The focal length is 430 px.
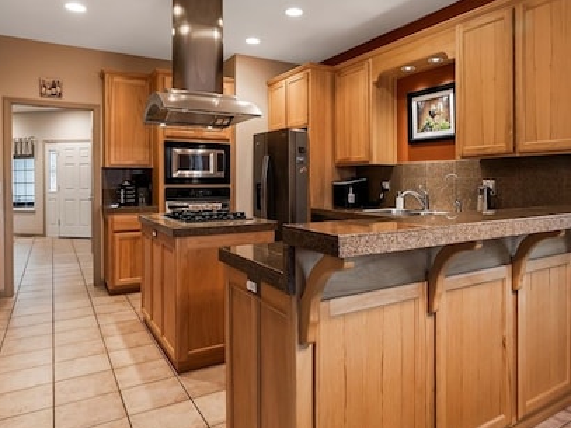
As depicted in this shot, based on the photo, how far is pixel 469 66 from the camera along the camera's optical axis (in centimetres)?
315

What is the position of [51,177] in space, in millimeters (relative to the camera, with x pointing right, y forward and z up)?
(-5105, 9929, 834)

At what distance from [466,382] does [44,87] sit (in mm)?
5284

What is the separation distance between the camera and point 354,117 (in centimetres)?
460

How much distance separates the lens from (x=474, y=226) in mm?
1524

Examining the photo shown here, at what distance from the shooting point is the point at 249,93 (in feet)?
17.8

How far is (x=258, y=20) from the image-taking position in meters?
4.23

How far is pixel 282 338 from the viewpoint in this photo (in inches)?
60.5

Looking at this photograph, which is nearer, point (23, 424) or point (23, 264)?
point (23, 424)

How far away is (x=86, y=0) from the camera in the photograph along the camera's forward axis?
12.7 ft

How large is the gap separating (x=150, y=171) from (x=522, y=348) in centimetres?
485

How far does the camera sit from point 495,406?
1.98 metres

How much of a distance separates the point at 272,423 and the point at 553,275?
1.62 metres

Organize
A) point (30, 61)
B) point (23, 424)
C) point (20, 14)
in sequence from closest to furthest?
point (23, 424)
point (20, 14)
point (30, 61)

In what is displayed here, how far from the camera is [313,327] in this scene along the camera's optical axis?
57.0 inches

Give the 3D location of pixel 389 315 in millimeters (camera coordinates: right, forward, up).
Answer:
(398, 1624, -380)

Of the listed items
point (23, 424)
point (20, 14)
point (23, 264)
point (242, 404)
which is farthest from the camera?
point (23, 264)

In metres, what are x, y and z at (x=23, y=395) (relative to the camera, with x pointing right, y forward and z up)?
(-1.57, 2.84, -1.09)

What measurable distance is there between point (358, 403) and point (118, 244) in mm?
4180

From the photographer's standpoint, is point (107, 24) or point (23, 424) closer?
point (23, 424)

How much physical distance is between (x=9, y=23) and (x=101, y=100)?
1177 millimetres

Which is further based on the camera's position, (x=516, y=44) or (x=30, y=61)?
(x=30, y=61)

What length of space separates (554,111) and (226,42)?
11.9ft
